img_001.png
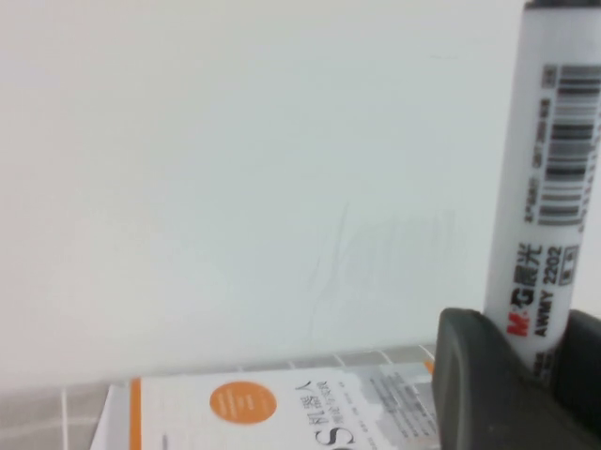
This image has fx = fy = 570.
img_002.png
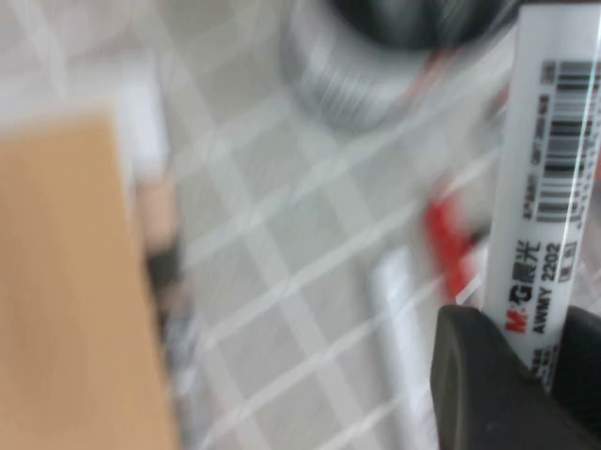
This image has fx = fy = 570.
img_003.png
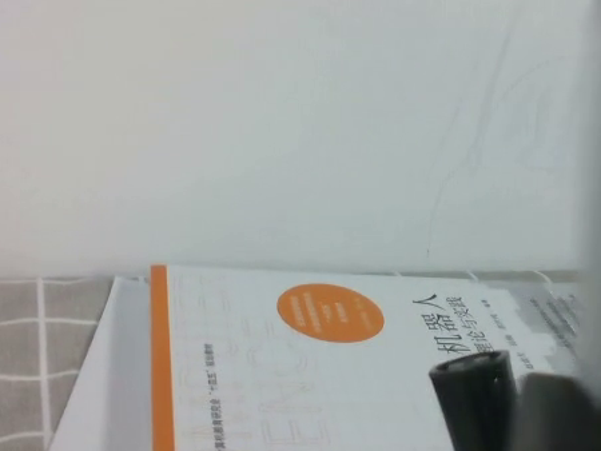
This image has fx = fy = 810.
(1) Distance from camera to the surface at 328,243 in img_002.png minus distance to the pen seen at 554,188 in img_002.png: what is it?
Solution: 8.2 in.
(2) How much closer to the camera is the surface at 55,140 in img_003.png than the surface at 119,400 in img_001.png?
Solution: 2.5 in.
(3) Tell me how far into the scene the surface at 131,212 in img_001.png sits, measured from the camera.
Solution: 17.2 in.
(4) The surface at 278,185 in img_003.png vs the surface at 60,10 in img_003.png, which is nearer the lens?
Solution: The surface at 60,10 in img_003.png.
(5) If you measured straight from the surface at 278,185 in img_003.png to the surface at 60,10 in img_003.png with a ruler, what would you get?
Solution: 5.4 in.
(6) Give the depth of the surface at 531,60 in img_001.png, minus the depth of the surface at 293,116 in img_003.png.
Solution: -13.0 in.
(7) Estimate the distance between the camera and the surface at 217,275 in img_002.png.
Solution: 11.7 in.
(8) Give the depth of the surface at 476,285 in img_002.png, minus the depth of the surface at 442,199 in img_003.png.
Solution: -6.8 in.
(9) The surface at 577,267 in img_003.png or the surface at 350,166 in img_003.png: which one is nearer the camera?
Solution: The surface at 350,166 in img_003.png.
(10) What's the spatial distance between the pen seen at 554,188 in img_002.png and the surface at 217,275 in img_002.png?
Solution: 8.8 in.
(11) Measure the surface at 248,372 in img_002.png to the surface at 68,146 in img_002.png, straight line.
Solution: 5.8 in.
